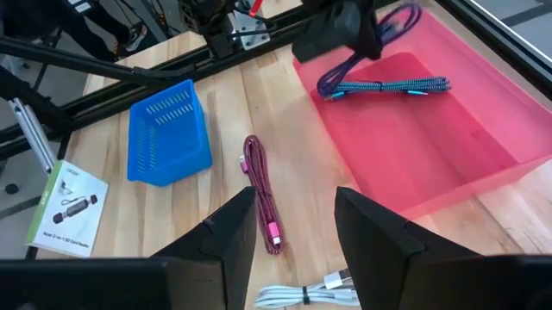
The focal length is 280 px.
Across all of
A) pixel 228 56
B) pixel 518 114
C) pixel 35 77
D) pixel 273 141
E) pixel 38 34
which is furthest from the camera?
pixel 38 34

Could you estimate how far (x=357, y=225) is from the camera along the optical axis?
0.085m

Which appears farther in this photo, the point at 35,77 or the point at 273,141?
the point at 35,77

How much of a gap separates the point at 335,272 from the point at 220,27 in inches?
16.30

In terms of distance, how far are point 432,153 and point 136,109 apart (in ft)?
1.418

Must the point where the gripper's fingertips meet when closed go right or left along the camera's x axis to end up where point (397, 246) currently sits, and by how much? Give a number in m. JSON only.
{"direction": "right", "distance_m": 0.018}

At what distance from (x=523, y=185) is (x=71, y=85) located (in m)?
2.976

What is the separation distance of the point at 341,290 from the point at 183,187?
255 mm

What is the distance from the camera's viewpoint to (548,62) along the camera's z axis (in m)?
0.331

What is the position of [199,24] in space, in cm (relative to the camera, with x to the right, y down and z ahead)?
(-12.1, -21.3, 45.8)

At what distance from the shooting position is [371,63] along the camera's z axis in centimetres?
42.5

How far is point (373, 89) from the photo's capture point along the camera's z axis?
1.247 ft

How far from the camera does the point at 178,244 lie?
63 mm

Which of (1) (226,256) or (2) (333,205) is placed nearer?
(1) (226,256)

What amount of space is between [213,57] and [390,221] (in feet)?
1.650

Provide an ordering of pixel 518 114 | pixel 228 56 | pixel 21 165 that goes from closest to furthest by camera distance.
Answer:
1. pixel 518 114
2. pixel 228 56
3. pixel 21 165

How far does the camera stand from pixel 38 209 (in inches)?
13.70

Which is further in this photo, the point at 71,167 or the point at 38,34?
the point at 38,34

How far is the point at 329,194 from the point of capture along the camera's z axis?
0.338 meters

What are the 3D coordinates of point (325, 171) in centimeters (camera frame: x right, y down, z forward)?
(6.5, 2.2, 35.5)

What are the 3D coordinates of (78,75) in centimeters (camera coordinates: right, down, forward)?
(-171.2, -69.3, 244.5)

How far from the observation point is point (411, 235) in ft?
0.222

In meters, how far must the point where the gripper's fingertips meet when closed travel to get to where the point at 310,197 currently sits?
0.239

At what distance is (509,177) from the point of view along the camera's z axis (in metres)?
0.264

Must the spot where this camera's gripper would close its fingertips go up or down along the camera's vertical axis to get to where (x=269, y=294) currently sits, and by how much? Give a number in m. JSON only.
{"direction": "down", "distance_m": 0.126}

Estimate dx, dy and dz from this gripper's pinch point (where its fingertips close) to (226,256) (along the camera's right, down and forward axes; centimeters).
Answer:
(-2.1, 0.3, -4.9)

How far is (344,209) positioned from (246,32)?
471 millimetres
